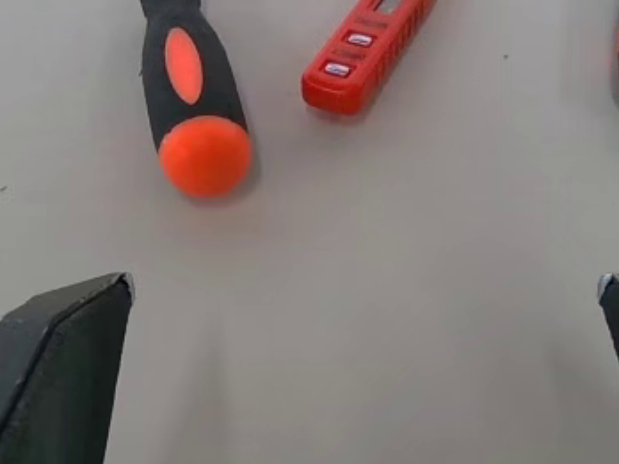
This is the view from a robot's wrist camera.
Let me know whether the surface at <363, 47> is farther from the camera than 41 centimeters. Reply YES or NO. NO
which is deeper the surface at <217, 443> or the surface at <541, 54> the surface at <541, 54>
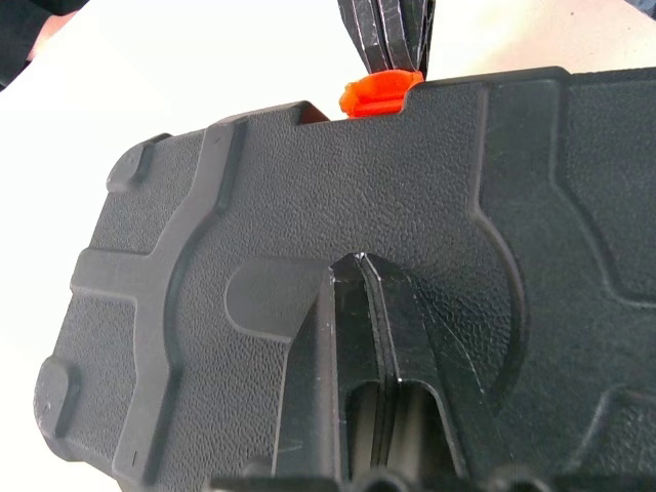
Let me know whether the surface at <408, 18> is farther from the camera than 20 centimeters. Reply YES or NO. NO
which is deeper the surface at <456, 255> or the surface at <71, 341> the surface at <71, 341>
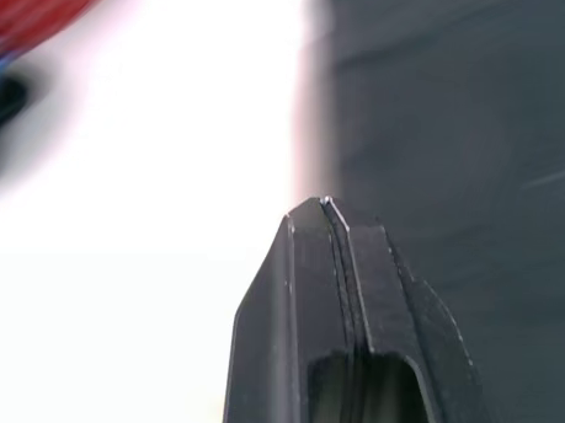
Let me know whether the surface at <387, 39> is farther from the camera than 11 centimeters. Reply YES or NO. YES
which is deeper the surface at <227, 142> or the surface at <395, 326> the surface at <227, 142>
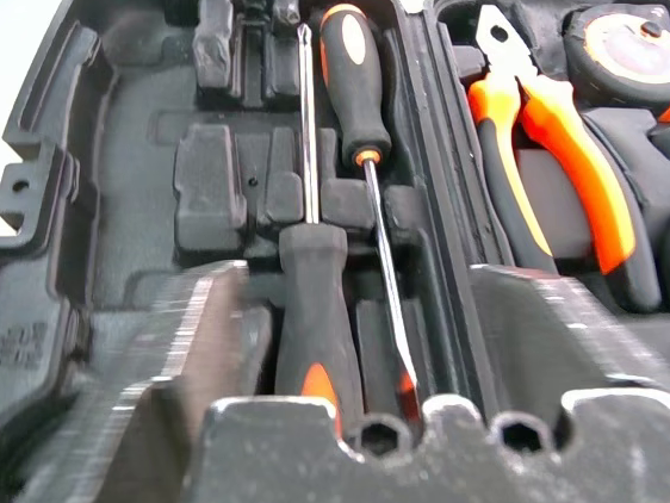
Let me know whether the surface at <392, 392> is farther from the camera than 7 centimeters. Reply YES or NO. YES
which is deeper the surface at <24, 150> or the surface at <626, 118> the surface at <626, 118>
